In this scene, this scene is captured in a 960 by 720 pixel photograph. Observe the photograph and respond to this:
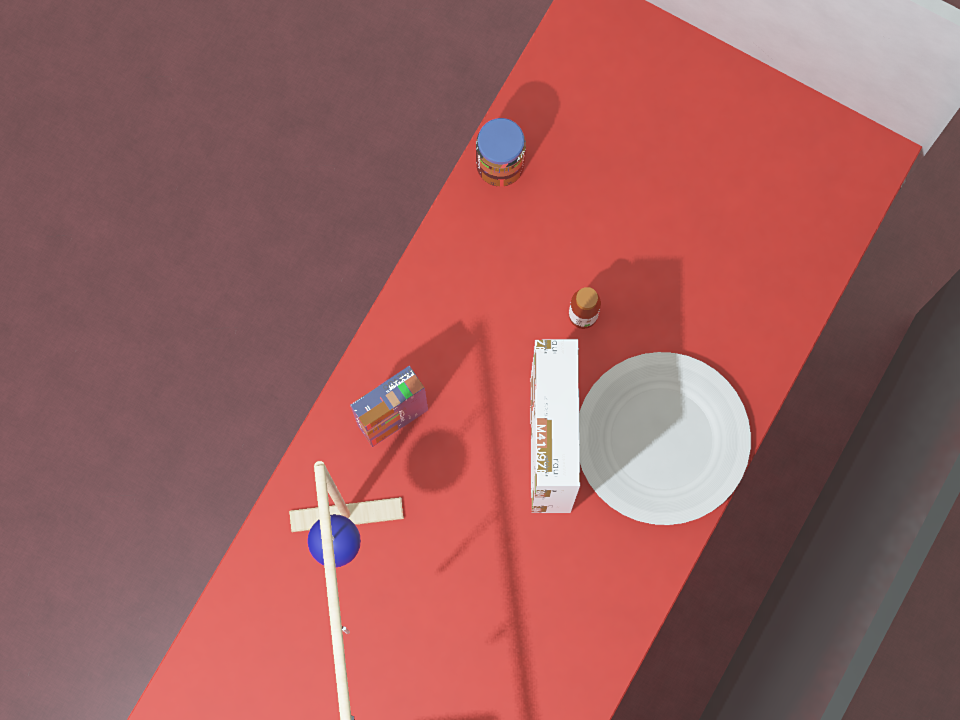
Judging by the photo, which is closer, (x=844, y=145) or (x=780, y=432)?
(x=844, y=145)

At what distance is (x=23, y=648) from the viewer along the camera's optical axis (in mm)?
3541

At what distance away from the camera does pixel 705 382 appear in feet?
9.222

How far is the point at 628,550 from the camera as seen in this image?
277.5cm

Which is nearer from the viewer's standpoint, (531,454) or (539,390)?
(539,390)

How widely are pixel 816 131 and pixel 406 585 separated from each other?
35.63 inches

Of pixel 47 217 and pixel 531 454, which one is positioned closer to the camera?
pixel 531 454

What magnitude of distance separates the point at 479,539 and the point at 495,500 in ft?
0.198

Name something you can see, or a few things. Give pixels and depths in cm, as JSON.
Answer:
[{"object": "bottle", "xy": [584, 308], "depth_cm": 274.2}, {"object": "box", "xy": [390, 406], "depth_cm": 263.9}]

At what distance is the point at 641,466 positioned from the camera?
2795 millimetres

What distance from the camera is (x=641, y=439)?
2.803 m

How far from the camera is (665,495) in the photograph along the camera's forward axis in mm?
2784

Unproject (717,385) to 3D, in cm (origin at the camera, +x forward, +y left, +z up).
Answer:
(280.8, -34.2, -3.7)

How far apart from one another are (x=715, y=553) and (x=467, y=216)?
3.301 ft

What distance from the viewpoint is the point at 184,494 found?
359.7cm

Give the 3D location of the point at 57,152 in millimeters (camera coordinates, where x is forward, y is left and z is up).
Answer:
(3730, 808, 397)

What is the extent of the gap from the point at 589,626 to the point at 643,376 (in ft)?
1.204

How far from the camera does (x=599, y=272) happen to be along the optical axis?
285.7 cm
